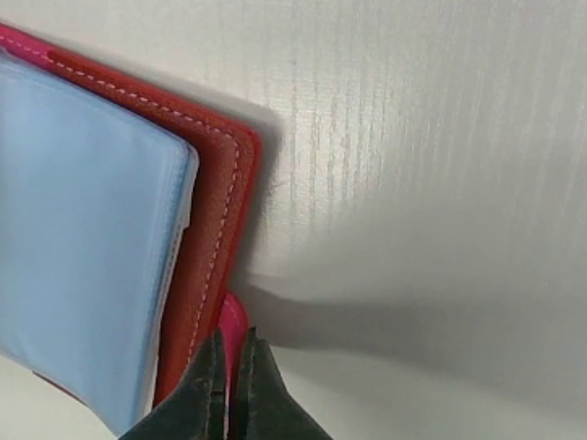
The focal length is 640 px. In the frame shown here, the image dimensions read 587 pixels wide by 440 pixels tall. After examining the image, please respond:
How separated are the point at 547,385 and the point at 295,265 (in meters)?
0.063

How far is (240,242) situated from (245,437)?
7.4cm

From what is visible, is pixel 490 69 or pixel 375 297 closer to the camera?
pixel 490 69

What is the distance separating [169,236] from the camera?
14.9cm

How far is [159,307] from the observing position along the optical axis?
16.0 centimetres

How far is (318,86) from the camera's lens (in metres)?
0.135

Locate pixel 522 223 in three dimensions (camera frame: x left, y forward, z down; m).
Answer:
(-0.046, 0.130, 0.001)

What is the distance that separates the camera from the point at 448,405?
152 millimetres

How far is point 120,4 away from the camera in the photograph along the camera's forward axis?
5.71 inches

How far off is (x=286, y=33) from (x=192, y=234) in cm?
5.1

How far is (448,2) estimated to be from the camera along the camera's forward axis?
0.120m

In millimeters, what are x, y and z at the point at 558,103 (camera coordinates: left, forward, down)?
(-48, 119, -21)

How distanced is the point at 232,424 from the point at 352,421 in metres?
0.077

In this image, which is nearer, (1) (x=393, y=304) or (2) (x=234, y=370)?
(2) (x=234, y=370)

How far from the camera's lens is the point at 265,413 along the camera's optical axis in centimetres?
9.6

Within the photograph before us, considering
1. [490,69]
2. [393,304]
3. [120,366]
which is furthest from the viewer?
[120,366]

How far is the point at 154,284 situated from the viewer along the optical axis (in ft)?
0.510

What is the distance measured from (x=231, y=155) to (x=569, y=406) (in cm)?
9.3

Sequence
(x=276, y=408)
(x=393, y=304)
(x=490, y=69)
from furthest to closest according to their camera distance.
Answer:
(x=393, y=304)
(x=490, y=69)
(x=276, y=408)

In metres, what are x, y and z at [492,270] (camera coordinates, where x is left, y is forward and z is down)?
(-0.042, 0.135, 0.011)

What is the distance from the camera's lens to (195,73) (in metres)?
0.145

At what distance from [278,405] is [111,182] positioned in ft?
0.251

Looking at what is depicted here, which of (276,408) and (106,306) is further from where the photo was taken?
(106,306)
